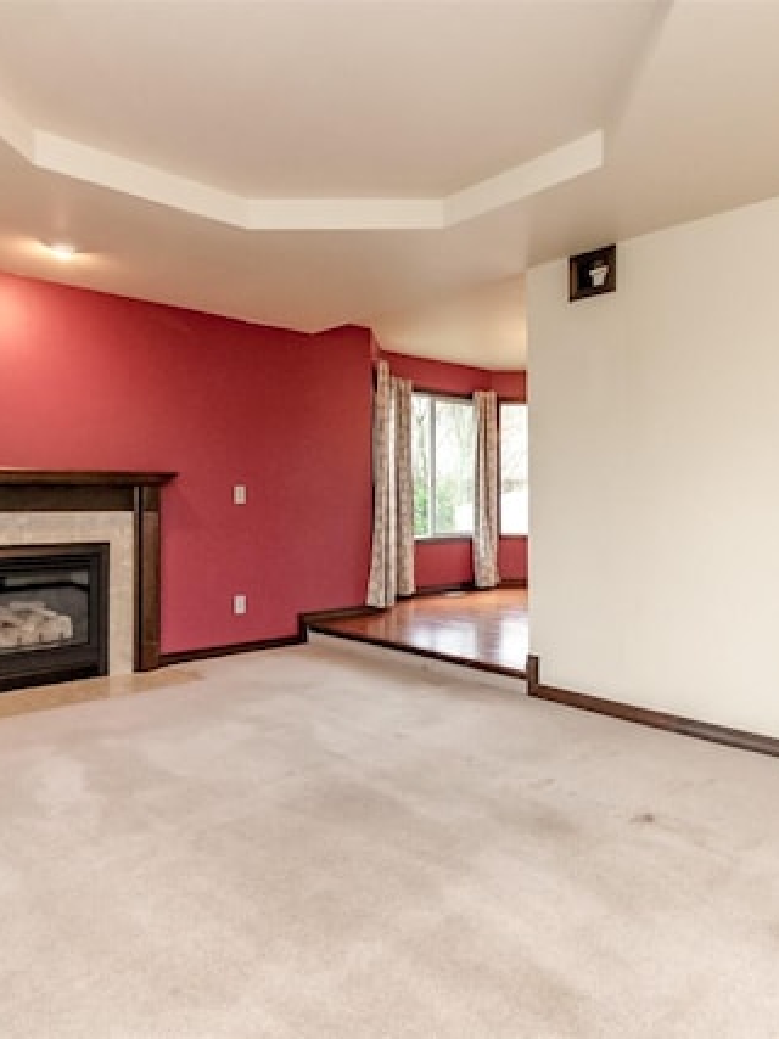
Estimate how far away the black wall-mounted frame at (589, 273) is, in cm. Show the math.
Edges: (615, 244), (570, 301)
Physical size: about 36.7 cm
Size in pixels = sqrt((615 - 570)^2 + (301 - 244)^2) = 73 px
Focal length: about 720 px
Depth = focal length * physical size / size in pixels = 720 * 36.7 / 73 = 362.0 cm
